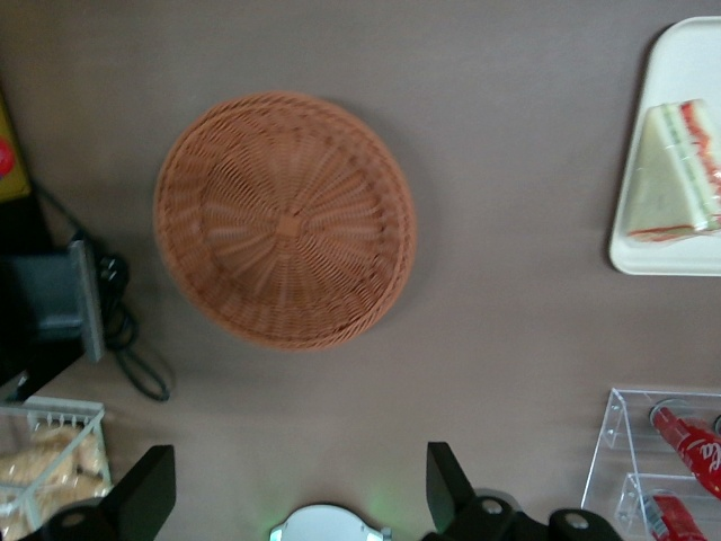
how wide would u say the basket at (x=286, y=216) is
Report lengths in centimetres.
28.9 centimetres
In this picture, how far from the camera is the basket at (x=286, y=216)? Report lengths in centimetres.
52.1 centimetres
Give me the depth of the tray at (x=684, y=64). Report lengths in centimetres.
44.3 centimetres
